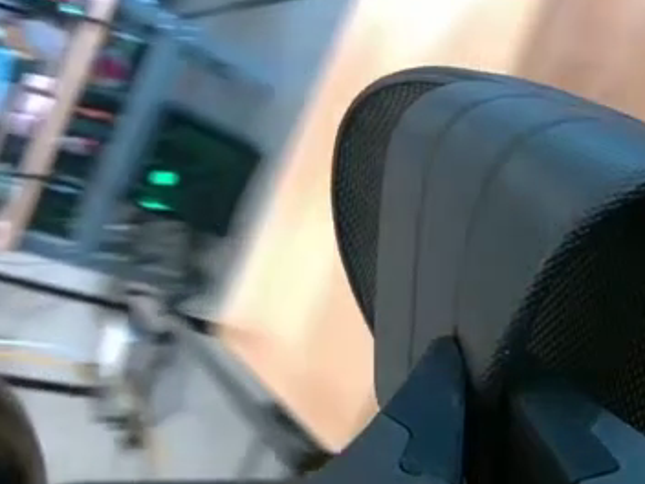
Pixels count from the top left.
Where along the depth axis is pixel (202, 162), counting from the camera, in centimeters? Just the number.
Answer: 281.8
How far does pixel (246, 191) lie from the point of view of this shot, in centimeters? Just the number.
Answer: 290.4
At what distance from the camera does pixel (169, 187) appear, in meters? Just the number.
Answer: 2.812
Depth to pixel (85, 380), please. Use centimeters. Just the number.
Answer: 342.6
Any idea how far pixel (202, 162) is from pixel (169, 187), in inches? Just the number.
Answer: 7.2
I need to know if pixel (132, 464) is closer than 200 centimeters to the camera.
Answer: no
